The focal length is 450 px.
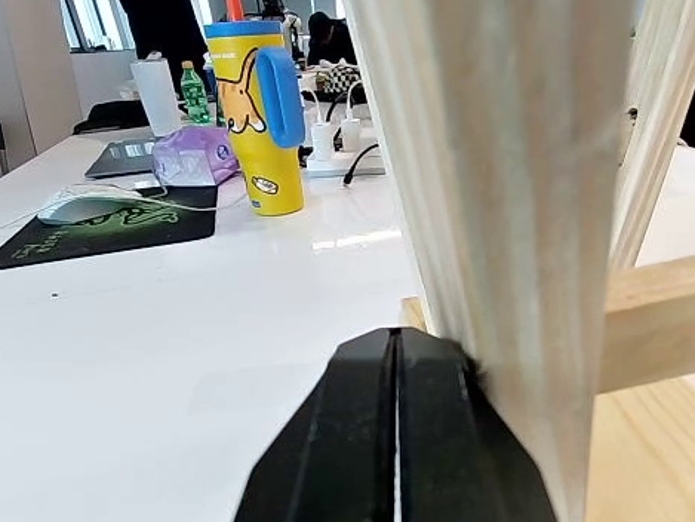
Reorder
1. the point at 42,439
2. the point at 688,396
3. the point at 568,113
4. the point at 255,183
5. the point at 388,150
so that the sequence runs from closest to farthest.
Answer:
the point at 568,113 < the point at 388,150 < the point at 688,396 < the point at 42,439 < the point at 255,183

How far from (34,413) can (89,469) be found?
0.249ft

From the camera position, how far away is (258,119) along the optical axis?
1.792 feet

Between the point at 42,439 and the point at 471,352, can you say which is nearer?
the point at 471,352

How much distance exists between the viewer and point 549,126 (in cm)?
6.2

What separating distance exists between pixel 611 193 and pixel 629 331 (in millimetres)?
40

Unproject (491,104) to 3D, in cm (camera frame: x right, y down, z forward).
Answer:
(1.9, -2.1, 6.2)

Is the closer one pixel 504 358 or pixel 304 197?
pixel 504 358

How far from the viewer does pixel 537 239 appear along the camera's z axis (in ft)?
0.224

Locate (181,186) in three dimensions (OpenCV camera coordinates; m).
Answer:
(-0.259, -0.115, 0.759)

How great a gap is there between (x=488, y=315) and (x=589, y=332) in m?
0.018

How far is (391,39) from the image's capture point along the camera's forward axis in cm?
6.8

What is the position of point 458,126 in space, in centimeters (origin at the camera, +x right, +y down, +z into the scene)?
(1.6, -1.9, 6.5)

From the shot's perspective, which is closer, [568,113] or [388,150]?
[568,113]

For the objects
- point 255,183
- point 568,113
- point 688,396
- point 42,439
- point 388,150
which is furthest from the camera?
point 255,183

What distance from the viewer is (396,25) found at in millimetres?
66

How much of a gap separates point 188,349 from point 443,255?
295mm

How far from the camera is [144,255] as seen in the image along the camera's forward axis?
50.9 cm

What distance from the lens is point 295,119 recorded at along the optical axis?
1.725 ft

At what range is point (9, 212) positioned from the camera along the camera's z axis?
707 mm

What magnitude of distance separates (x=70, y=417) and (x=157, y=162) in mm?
552

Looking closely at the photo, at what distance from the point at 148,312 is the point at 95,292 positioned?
79 mm

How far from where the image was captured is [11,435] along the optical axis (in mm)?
272
